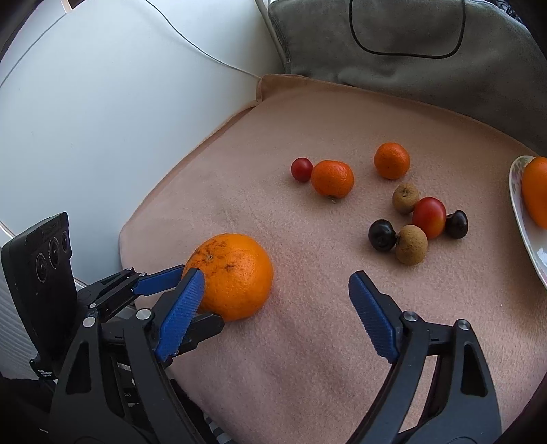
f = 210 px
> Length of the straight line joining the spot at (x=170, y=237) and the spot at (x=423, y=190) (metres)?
0.288
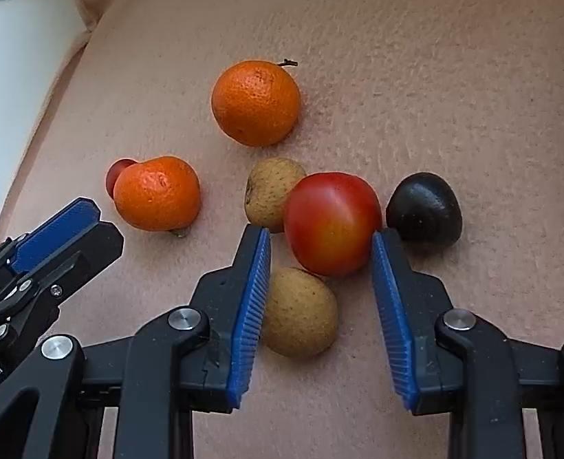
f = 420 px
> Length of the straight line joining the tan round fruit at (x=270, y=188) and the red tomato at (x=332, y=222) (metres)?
0.034
